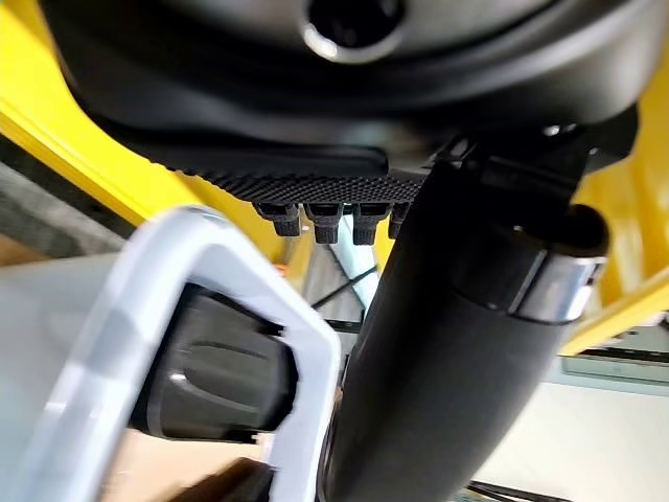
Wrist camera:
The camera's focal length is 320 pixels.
In this image, the depth of point x=244, y=299 is roughly 35.3 centimeters.
The depth at point x=176, y=359 is 27.8 centimeters.
Out of point x=28, y=464 and point x=378, y=406, the one further from the camera is point x=28, y=464.
Of point x=308, y=182 and point x=536, y=258, the more remote from the camera is point x=308, y=182.
The camera sees point x=321, y=461 at a depth of 9.1 centimeters.
The segment joining point x=244, y=299 and point x=176, y=359 has a length of 9.3 centimeters.
